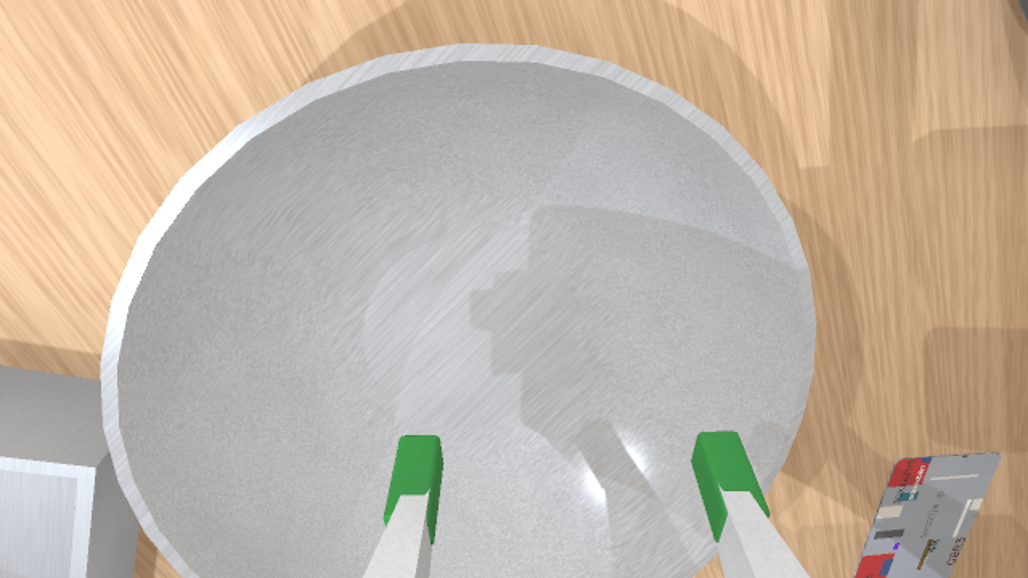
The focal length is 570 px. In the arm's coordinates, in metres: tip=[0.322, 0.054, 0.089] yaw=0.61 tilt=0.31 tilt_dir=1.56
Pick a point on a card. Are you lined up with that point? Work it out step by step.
Card: pixel (926, 516)
Going straight down, the gripper lands at: (518, 334)
Error right in the picture ≈ 0.183 m
Error up in the picture ≈ -0.111 m
Picture right, in the arm's axes = (cos(yaw), sin(yaw)) = (cos(0.61), sin(0.61)) = (0.820, 0.573)
Picture up, in the arm's axes = (-sin(yaw), cos(yaw)) = (-0.573, 0.820)
Move = error right × picture right + error up × picture up = 0.183 × (0.820, 0.573) + (-0.111) × (-0.573, 0.820) = (0.214, 0.014) m
New position = tip + move = (0.322, 0.054) + (0.214, 0.014) = (0.536, 0.068) m
Distance to move = √(0.214² + 0.014²) = 0.214 m
Lined up (within 0.02 m)? 0.214 ≥ 0.02, so no
